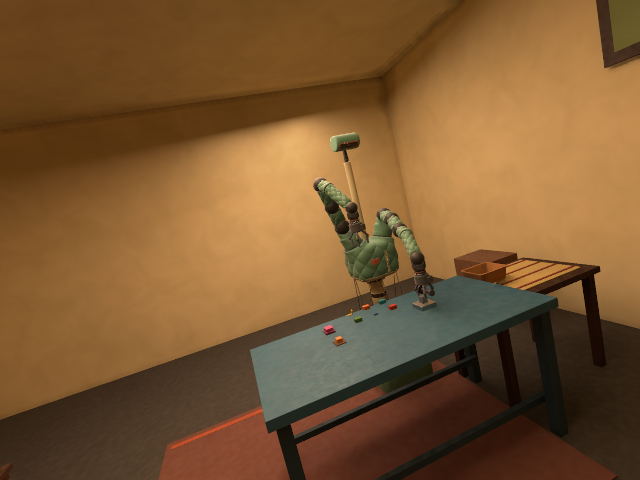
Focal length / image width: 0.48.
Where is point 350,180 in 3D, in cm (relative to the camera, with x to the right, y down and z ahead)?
(23.3, -45.5, 242.8)

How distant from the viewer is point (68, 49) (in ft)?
7.944

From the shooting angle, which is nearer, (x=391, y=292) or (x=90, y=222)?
(x=90, y=222)

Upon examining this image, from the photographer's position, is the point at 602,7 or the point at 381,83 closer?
the point at 602,7

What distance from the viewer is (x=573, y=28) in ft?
7.649

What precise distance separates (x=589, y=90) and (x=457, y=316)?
2.079 meters

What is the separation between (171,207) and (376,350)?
11.164 feet

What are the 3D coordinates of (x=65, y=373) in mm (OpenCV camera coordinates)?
(-3008, 1578, 3751)

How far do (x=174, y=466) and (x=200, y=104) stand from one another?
3.801 m

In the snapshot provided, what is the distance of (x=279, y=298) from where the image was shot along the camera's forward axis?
445.4 centimetres

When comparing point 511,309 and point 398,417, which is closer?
point 511,309

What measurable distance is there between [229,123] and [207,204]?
1.097m

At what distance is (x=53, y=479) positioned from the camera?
7.768 ft

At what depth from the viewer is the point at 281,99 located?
432.5 centimetres

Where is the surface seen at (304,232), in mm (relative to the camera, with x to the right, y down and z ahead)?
(-220, -107, 4511)

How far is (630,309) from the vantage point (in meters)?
2.468

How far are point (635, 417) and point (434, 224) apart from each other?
3.006 meters

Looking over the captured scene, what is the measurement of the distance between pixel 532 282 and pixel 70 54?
3751mm

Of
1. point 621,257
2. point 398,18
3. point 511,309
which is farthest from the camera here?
point 398,18

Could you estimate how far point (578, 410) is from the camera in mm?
1849

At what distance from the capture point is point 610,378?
2028 millimetres

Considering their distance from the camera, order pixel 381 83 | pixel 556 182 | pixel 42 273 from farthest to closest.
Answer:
pixel 381 83, pixel 42 273, pixel 556 182

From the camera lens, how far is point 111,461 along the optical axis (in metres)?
2.410
